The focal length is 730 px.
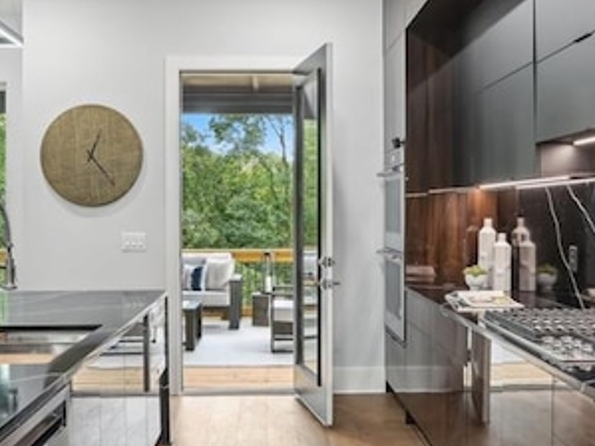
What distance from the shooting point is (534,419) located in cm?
218

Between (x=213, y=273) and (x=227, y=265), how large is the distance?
0.64 ft

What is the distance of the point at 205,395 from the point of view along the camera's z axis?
5.04 meters

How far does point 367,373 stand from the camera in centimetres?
509

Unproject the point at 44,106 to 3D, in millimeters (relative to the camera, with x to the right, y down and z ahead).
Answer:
(-1733, -801, 5006)

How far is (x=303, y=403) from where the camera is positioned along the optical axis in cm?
473

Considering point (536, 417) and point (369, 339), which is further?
point (369, 339)

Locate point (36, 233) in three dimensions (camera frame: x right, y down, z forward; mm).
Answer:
(-1802, 74, 5056)

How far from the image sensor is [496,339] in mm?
2463

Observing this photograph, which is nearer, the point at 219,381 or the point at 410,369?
the point at 410,369

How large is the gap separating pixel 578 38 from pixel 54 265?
150 inches

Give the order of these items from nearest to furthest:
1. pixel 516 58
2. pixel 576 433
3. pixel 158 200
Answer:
pixel 576 433, pixel 516 58, pixel 158 200

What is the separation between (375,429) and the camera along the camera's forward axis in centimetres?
425

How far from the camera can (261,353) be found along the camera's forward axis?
6.72 meters

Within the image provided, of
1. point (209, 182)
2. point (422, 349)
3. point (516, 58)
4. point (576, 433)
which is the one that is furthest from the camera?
point (209, 182)

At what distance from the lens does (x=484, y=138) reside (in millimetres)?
3533

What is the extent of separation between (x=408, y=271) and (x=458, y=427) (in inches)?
53.1

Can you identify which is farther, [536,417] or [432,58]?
[432,58]

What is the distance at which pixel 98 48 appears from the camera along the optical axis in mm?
5036

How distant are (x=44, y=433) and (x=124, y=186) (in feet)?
11.1

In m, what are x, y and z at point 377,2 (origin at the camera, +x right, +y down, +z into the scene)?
(0.56, -1.54, 5.08)

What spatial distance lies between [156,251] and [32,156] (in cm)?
106

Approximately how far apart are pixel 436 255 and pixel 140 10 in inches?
104
